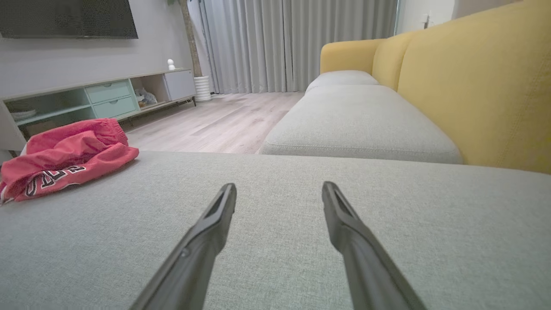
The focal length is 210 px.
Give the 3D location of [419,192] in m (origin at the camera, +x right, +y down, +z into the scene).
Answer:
(0.201, 0.029, 0.294)

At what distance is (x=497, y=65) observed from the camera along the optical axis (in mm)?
462

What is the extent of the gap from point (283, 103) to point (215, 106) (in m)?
0.914

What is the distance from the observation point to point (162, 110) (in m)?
2.935

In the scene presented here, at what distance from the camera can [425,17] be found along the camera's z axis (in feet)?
5.670

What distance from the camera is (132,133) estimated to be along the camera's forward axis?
2.040 metres

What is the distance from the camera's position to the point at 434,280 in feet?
0.597

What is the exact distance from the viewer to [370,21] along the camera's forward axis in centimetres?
290.3

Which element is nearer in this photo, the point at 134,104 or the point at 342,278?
the point at 342,278

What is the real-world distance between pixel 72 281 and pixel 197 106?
3126mm

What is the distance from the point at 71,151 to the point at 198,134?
61.36 inches

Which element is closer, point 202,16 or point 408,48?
point 408,48

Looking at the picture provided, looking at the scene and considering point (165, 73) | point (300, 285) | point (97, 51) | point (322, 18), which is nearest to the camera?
point (300, 285)

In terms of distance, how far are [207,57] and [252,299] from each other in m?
4.237

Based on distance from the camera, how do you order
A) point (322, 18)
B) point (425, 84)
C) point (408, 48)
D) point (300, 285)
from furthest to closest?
point (322, 18) → point (408, 48) → point (425, 84) → point (300, 285)

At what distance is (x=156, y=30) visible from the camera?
265.1 centimetres

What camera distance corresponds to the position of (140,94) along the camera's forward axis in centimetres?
239.6

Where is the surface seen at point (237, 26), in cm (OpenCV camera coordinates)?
(-61.6, -235.0, 337.3)

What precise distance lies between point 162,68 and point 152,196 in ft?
10.348

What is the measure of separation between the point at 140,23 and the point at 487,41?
3226 millimetres

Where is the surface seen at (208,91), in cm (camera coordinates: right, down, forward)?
(-103.6, -124.2, 326.5)

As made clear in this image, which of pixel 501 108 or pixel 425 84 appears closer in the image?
pixel 501 108

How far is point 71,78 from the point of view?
184.9cm
